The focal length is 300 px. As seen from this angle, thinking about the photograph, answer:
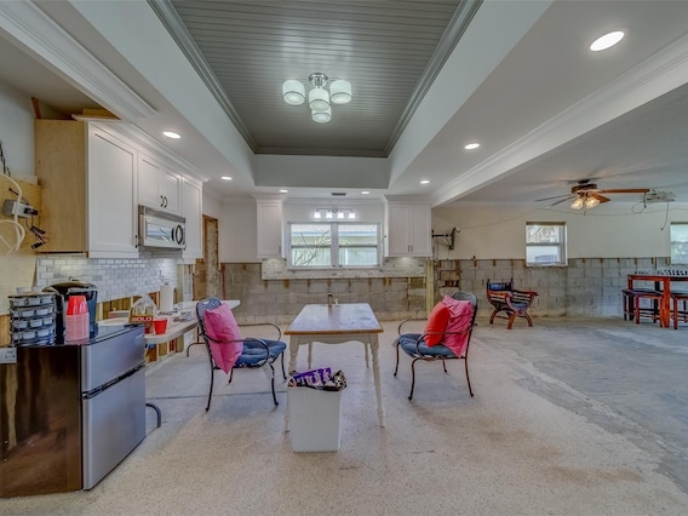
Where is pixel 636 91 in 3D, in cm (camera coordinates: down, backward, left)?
(-105, -187, -185)

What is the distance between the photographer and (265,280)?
232 inches

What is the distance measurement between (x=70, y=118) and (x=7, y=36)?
131 cm

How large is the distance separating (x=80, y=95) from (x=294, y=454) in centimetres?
302

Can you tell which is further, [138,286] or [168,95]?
[138,286]

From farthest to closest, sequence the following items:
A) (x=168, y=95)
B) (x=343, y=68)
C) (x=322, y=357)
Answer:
(x=322, y=357) → (x=343, y=68) → (x=168, y=95)

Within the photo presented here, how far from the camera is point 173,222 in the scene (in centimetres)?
334

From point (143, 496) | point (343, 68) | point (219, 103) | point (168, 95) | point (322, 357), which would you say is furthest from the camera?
point (322, 357)

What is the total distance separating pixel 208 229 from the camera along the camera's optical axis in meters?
5.59

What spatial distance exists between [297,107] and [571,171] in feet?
12.7

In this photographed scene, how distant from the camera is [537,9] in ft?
4.60

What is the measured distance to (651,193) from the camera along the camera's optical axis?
16.8ft

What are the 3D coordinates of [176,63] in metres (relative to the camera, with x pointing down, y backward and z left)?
(-1.45, -2.29, 1.25)

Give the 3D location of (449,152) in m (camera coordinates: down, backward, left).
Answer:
(-1.13, -3.19, -1.13)

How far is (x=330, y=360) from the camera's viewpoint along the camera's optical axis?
3900 mm

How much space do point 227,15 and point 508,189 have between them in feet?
16.0

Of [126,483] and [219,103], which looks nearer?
[126,483]

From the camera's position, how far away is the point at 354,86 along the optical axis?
9.61ft

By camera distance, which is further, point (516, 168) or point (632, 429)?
point (516, 168)

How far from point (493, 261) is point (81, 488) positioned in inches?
268

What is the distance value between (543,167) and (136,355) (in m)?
4.88

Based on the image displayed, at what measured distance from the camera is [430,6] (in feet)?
6.59

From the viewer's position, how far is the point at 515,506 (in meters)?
1.61
